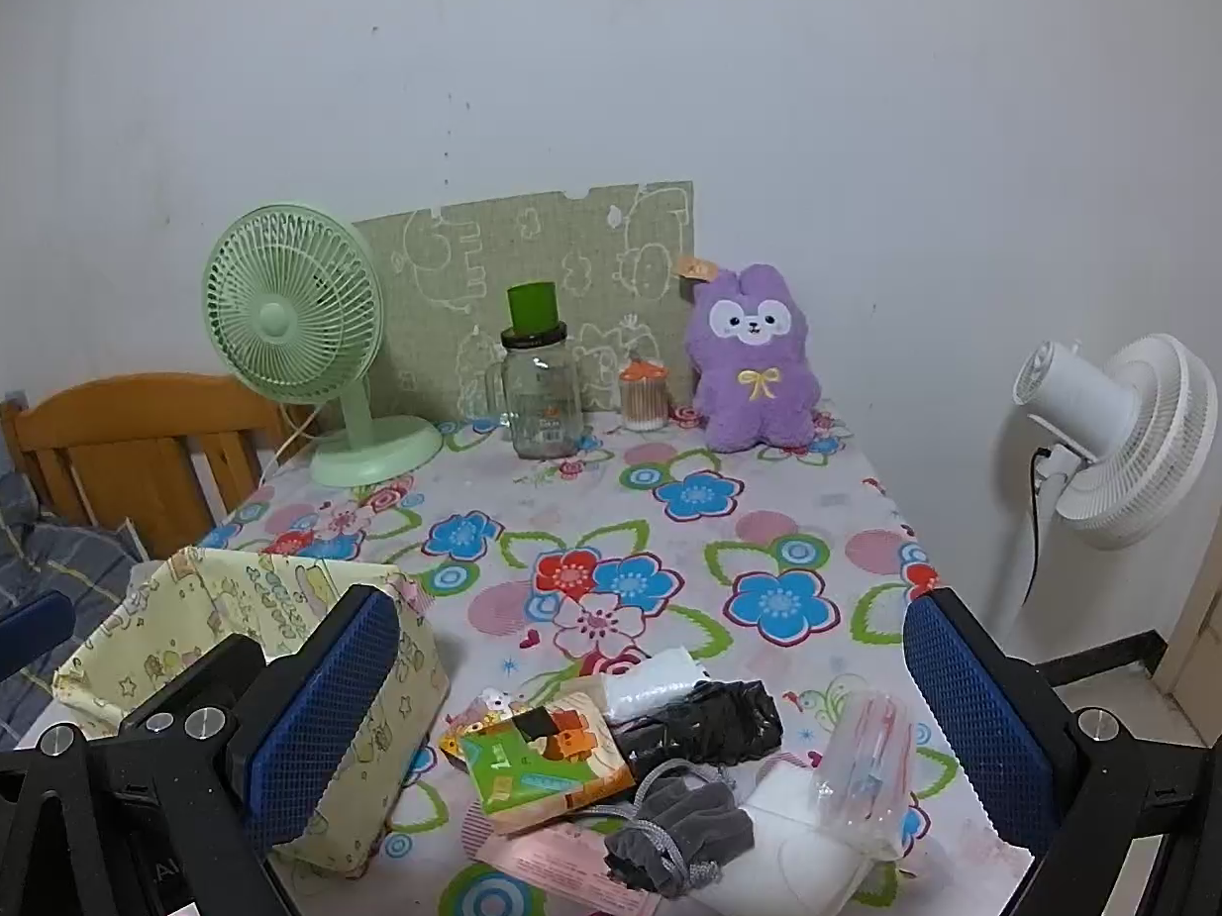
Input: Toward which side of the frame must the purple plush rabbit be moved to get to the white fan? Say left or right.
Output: right
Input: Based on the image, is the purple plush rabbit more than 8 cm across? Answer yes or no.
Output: yes
